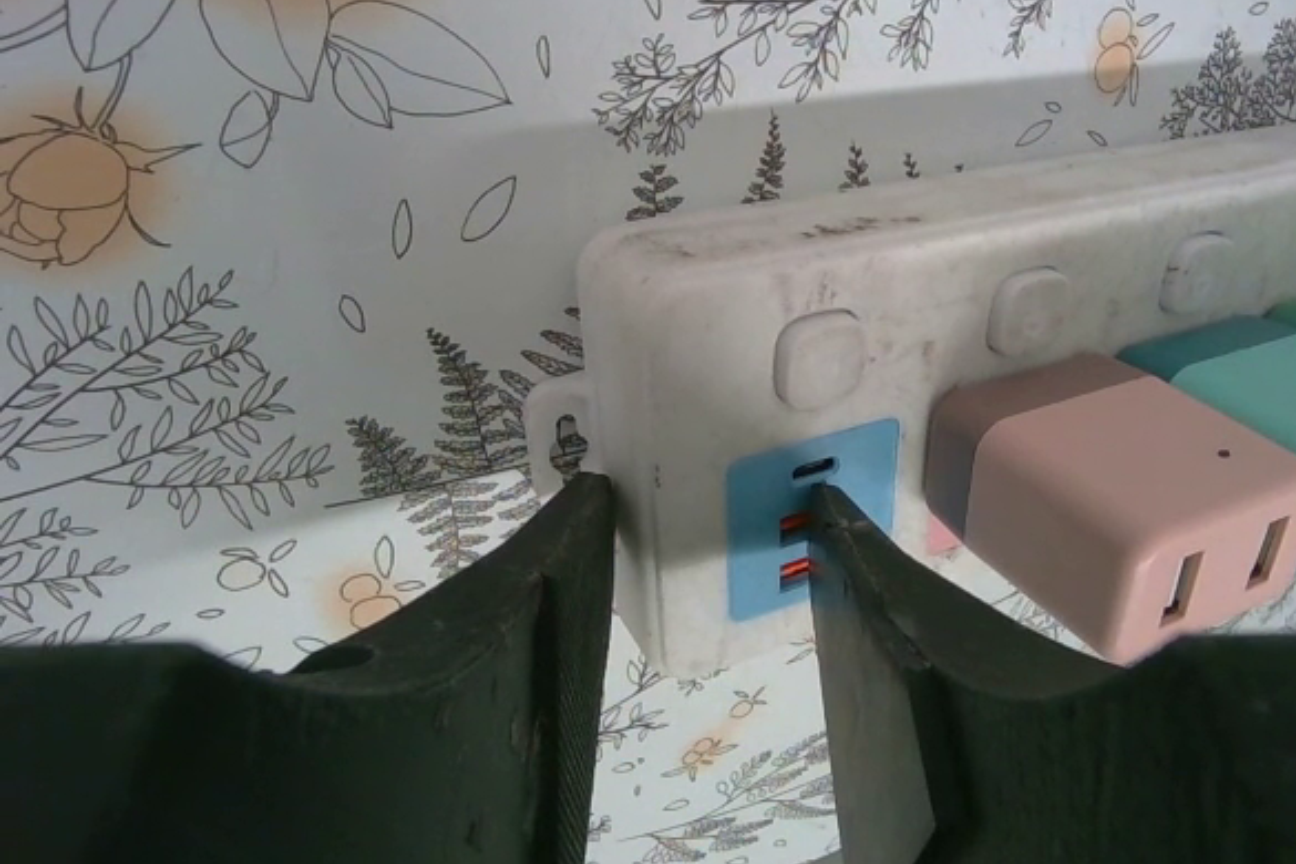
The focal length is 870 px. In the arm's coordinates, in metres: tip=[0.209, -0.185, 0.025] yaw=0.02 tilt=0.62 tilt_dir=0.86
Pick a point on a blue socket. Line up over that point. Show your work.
Blue socket: pixel (811, 457)
Where the gripper would land: (707, 496)
Gap right in the picture ≈ 0.015 m
Gap up in the picture ≈ 0.008 m
Picture right, in the arm's axes = (cos(yaw), sin(yaw)) = (cos(0.02), sin(0.02)) = (1.000, 0.020)
Picture up, in the arm's axes = (-sin(yaw), cos(yaw)) = (-0.020, 1.000)
Move = gap right * picture right + gap up * picture up = 0.015 * (1.000, 0.020) + 0.008 * (-0.020, 1.000) = (0.015, 0.008) m
Target = tip + move = (0.209, -0.185) + (0.015, 0.008) = (0.224, -0.177) m
Length of the move = sqrt(0.015^2 + 0.008^2) = 0.017 m
Lined up to begin with (within 0.02 m)? 0.017 < 0.02, so yes
